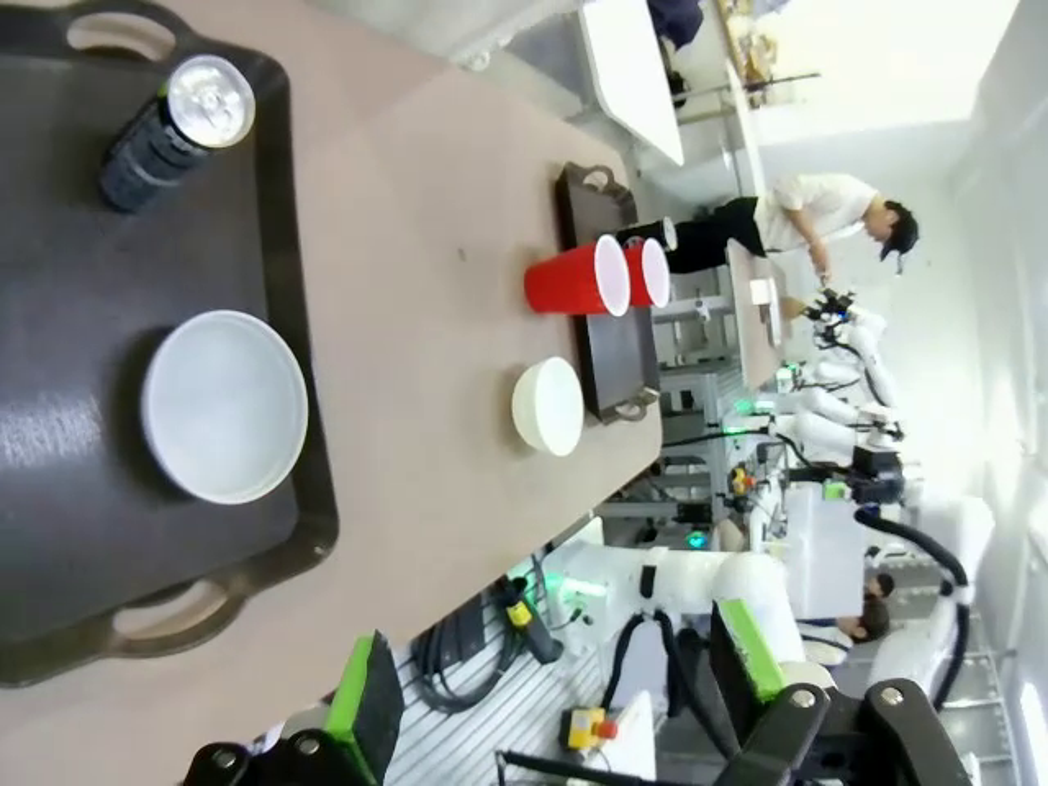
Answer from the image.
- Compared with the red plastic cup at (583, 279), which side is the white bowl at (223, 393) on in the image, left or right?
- Left.
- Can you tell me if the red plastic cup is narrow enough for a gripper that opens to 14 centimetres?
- Yes.
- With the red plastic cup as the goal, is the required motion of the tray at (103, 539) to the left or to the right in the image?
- Right.
